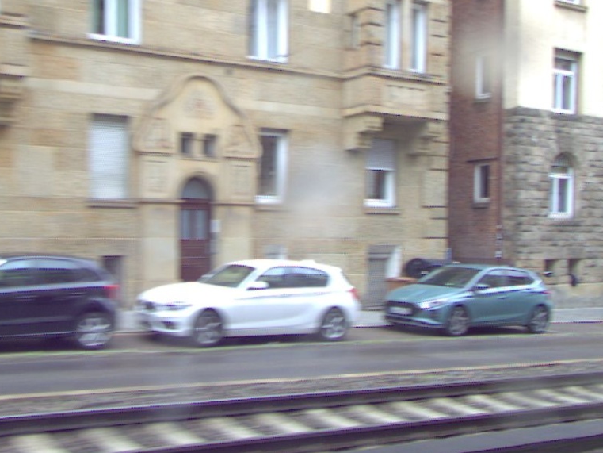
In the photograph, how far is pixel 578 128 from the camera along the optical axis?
27564 millimetres

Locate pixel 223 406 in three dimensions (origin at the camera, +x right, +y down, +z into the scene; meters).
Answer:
(-0.77, 1.70, 7.57)

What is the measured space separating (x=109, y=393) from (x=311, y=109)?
47.4 feet

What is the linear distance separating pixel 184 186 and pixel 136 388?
11470mm

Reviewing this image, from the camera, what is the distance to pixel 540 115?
86.7 ft

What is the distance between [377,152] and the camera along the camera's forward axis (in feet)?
73.3

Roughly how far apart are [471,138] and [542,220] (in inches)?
131

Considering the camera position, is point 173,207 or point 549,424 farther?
point 173,207

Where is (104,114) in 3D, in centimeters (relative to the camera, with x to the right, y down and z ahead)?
(-439, -241, 1706)

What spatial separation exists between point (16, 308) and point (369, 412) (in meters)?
5.80

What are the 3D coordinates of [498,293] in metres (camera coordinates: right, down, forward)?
(4.17, 1.43, 17.93)

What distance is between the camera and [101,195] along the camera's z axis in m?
16.9

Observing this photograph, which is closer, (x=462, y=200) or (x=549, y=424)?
(x=549, y=424)

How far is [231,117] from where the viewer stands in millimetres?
19034

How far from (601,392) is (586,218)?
1978cm

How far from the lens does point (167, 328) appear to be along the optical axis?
13.5 m

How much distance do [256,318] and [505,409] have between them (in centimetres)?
632

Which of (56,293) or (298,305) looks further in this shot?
(298,305)

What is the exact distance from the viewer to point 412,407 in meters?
7.27

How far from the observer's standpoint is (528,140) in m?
26.1

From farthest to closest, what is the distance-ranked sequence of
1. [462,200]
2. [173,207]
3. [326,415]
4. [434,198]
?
[462,200] → [434,198] → [173,207] → [326,415]

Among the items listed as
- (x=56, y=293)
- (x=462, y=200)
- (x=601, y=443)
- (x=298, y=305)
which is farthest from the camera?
(x=462, y=200)

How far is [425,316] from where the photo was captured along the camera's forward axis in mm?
16828
